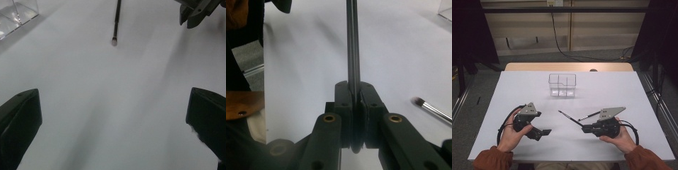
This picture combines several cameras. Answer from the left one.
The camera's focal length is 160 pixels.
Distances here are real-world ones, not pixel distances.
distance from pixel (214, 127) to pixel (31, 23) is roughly 271 millimeters
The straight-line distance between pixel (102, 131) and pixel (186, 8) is 167 millimeters.
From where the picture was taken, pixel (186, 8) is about 186 millimeters away.
